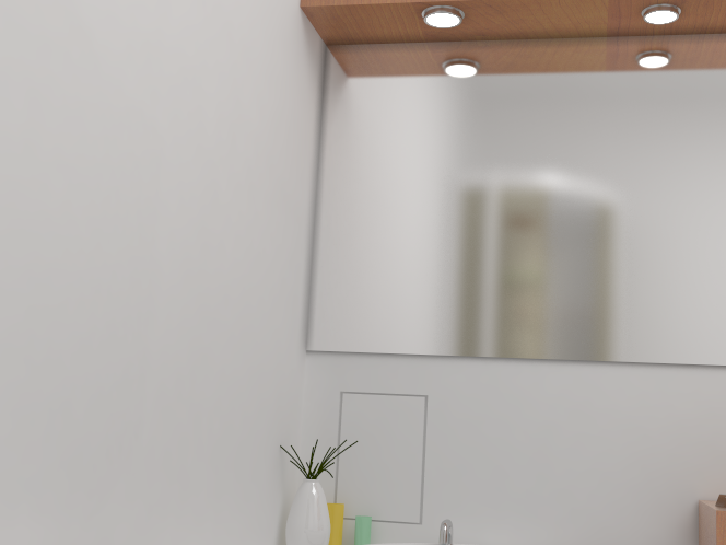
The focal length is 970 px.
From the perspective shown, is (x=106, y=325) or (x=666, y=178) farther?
(x=666, y=178)

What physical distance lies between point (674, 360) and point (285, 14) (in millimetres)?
1318

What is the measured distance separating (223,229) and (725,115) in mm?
1365

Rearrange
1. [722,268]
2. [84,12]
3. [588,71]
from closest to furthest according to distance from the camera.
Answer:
[84,12] < [722,268] < [588,71]

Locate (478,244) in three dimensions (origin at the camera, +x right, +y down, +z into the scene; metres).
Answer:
(0.31, -0.08, 2.61)

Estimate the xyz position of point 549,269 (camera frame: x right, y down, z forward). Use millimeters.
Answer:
(494, -7, 2557)

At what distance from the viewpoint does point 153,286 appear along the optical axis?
175 cm

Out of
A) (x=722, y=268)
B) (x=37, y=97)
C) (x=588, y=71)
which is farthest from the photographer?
(x=588, y=71)

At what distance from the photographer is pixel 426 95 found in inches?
107

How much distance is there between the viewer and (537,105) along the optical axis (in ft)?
8.65

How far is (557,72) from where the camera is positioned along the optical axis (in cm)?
264

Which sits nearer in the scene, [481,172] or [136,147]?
[136,147]

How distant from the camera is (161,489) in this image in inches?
70.8

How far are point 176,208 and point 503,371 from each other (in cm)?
108

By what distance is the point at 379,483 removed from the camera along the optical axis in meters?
2.58

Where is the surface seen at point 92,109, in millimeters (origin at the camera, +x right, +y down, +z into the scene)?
(-422, -254, 1526)

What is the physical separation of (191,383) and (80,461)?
43 centimetres

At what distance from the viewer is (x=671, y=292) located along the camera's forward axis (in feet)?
8.13

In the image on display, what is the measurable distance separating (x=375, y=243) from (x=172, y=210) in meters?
0.95

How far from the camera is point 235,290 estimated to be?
2.14 meters

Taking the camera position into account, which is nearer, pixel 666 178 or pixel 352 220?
pixel 666 178

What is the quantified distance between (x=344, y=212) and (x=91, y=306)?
1.25 meters

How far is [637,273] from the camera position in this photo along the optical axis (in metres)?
2.50
